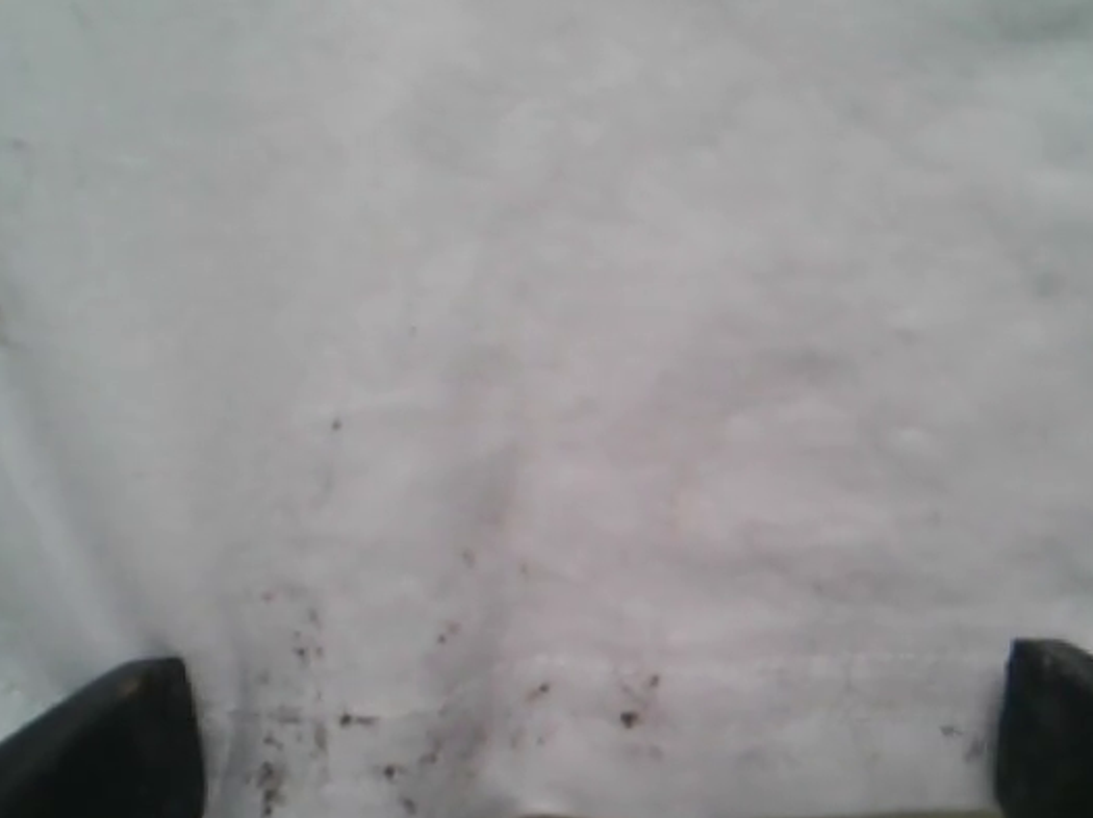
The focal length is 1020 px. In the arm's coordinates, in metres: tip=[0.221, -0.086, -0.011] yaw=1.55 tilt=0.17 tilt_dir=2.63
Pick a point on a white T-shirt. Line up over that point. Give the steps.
White T-shirt: at (590, 411)
Spot straight below the gripper: (597, 726)
Error right in the image ≈ 0.000 m
Error up in the image ≈ 0.035 m
Image right, in the arm's axes = (cos(yaw), sin(yaw)) = (cos(1.55), sin(1.55)) = (0.021, 1.000)
Image up, in the arm's axes = (-sin(yaw), cos(yaw)) = (-1.000, 0.021)
Move = error right × image right + error up × image up = 0.000 × (0.021, 1.000) + 0.035 × (-1.000, 0.021) = (-0.035, 0.001) m
New position = tip + move = (0.221, -0.086) + (-0.035, 0.001) = (0.186, -0.085) m
Distance to move = √((-0.035)² + 0.001²) = 0.035 m
Lined up before the move (within 0.02 m)? 0.035 ≥ 0.02, so no
